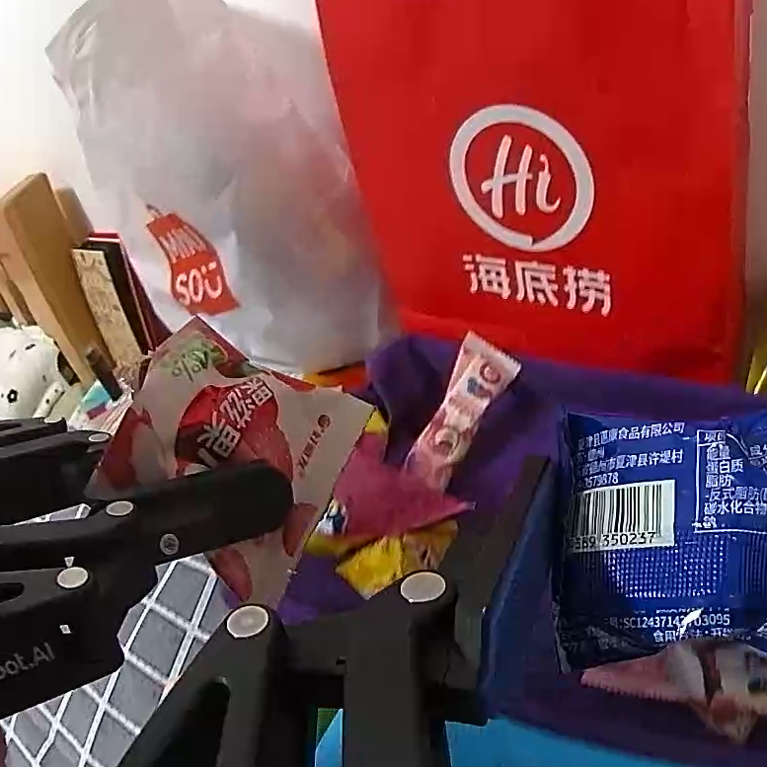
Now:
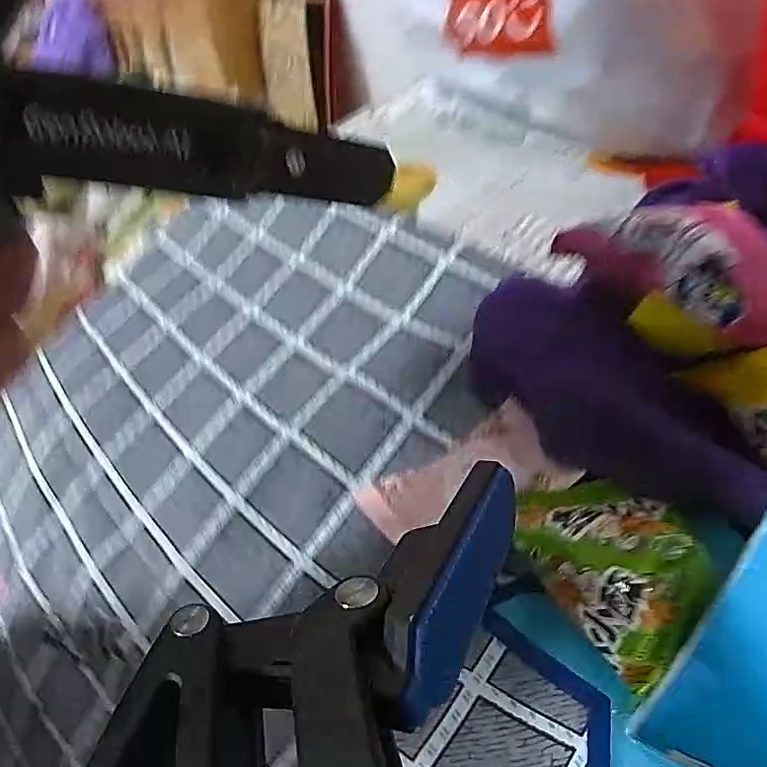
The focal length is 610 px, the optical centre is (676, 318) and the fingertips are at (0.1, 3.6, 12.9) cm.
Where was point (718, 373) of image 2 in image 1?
[349, 569]
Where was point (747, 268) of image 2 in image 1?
[348, 482]
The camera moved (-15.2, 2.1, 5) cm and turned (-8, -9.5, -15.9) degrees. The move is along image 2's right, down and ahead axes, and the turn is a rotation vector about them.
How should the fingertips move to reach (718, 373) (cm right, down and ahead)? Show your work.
Match in image 1: (349, 569)
Lens distortion: too large to triangulate
Estimated depth ~ 23.3 cm
Right of the camera = (x - centre x) * depth / focal length = (718 - 676) * 23.3 / 610 = 1.6 cm
Down from the camera = (y - centre y) * depth / focal length = (373 - 318) * 23.3 / 610 = 2.1 cm
Offset = (right, down, depth) - fingertips = (1.6, 2.1, 23.3) - (0.1, 3.6, 12.9) = (1.5, -1.5, 10.4) cm
If I closed now, would that point be between the fingertips? no
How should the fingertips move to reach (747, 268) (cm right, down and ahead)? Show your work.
Match in image 1: (348, 482)
Lens distortion: too large to triangulate
Estimated depth ~ 22.4 cm
Right of the camera = (x - centre x) * depth / focal length = (747 - 676) * 22.4 / 610 = 2.6 cm
Down from the camera = (y - centre y) * depth / focal length = (268 - 318) * 22.4 / 610 = -1.8 cm
Offset = (right, down, depth) - fingertips = (2.6, -1.8, 22.4) - (0.1, 3.6, 12.9) = (2.5, -5.4, 9.5) cm
If I closed now, would that point be between the fingertips? no
